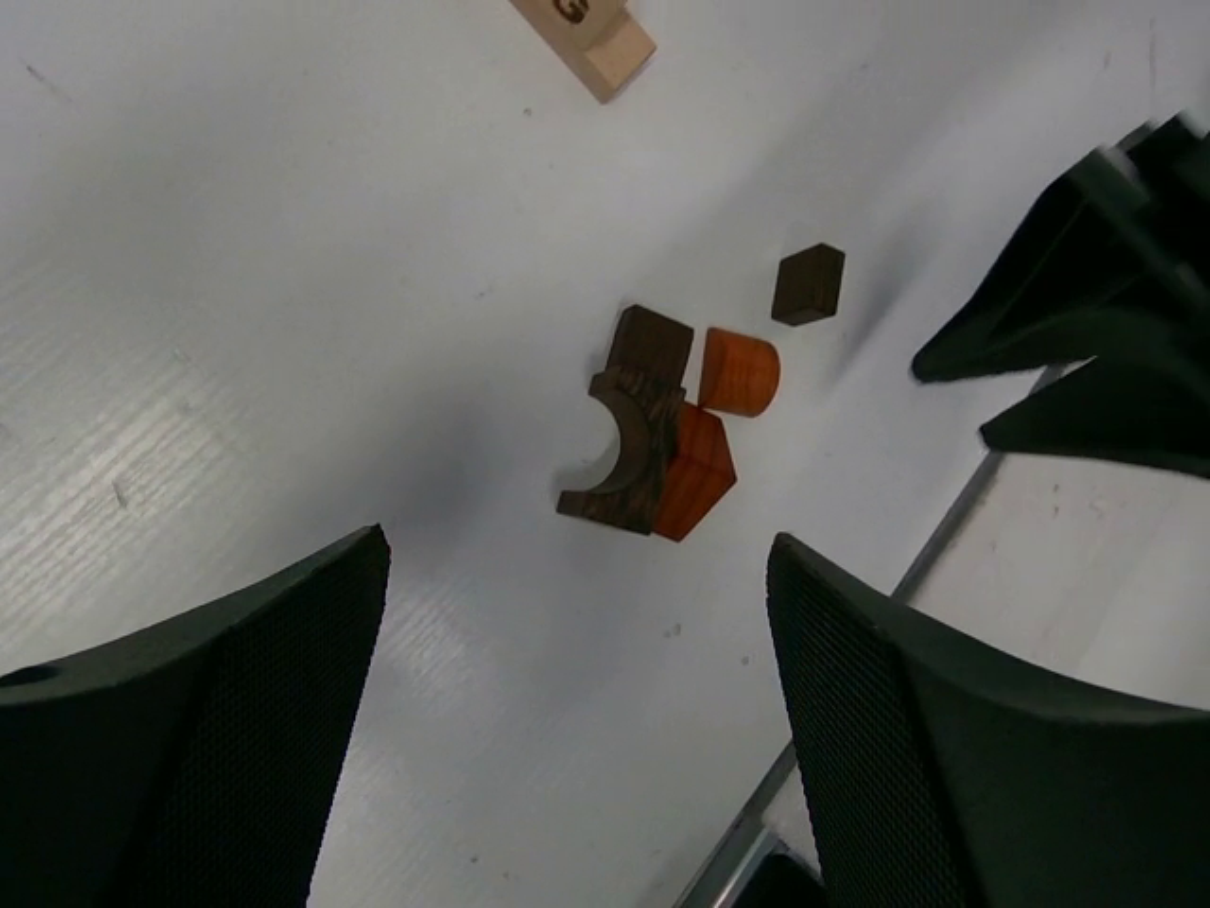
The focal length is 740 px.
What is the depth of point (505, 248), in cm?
29.2
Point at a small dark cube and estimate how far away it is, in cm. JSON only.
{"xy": [810, 284], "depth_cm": 31.9}
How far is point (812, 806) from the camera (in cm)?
11.7
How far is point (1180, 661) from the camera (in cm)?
47.0
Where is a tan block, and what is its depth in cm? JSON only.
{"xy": [588, 42], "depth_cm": 28.7}
